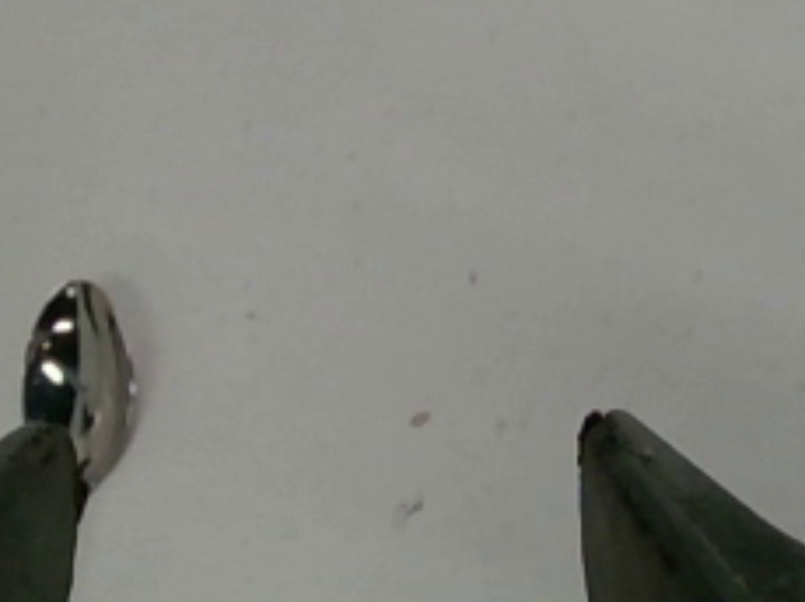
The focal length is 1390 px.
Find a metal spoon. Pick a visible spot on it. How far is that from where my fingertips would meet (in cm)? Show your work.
Where the fingertips would meet: at (325, 448), depth ~ 14.9 cm
Metal spoon: at (75, 355), depth ~ 42.1 cm
Forward = object depth - fingertip depth = 42.1 - 14.9 = 27.2 cm
Right of the fingertips ~ -8.6 cm
Down from the fingertips ~ 0.7 cm
Total distance = sqrt(forward**2 + right**2 + down**2) = sqrt(27.2**2 + (-8.6)**2 + 0.7**2) = 28.5 cm
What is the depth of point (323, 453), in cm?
40.4
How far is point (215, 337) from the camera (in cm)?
43.6
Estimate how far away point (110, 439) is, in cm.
42.3
